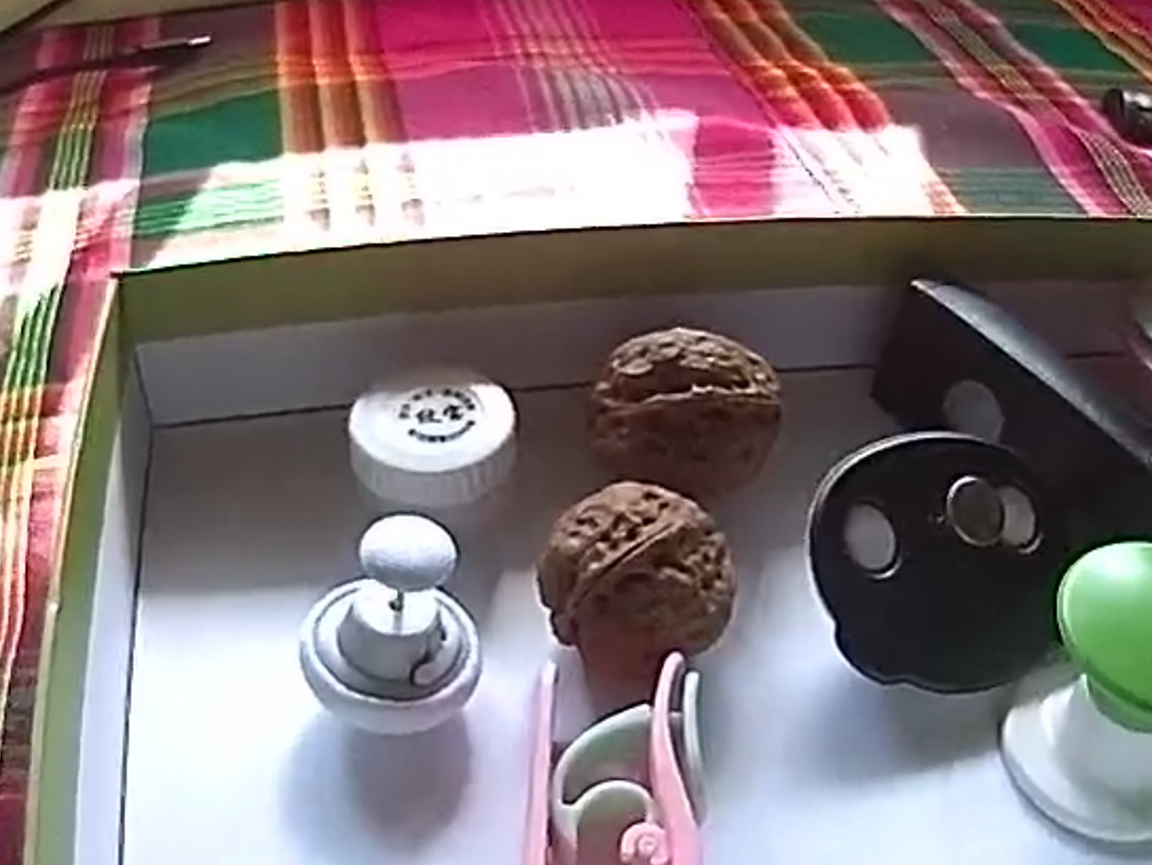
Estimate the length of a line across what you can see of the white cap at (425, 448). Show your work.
Physical span ≈ 2.6 cm
Edge pixels: (352, 459), (513, 436)
Span in pixels = √((513 − 352)² + (459 − 436)²) = 163 px
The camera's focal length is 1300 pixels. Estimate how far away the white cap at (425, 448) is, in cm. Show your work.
Depth = focal length × physical span / span in pixels = 1300 × 2.6 / 163 = 20.7 cm
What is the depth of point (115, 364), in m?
0.20
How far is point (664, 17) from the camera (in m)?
0.38
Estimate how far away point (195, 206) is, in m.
0.28
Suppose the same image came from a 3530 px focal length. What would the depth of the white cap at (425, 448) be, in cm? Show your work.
Depth = focal length × physical span / span in pixels = 3530 × 2.6 / 163 = 56.3 cm
